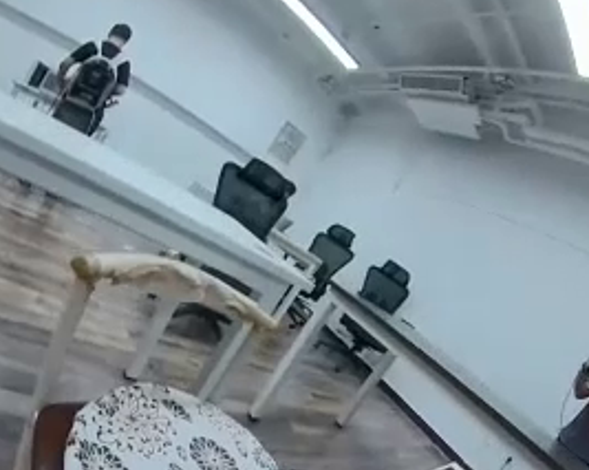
| distance camera to pixel (124, 133) | 425 cm |
| closer: pixel (336, 27) or pixel (199, 312) | Pixel (199, 312) |
| closer one (pixel (298, 195), pixel (404, 177)) | Pixel (404, 177) |
| depth reading for pixel (497, 151) | 348 cm |
| pixel (358, 157) range from camera | 504 cm |
| pixel (199, 312) to pixel (497, 151) straight line | 353 cm |
| pixel (404, 177) → pixel (124, 133) length | 370 cm |
| pixel (298, 195) ↔ pixel (358, 157) distance | 117 cm |
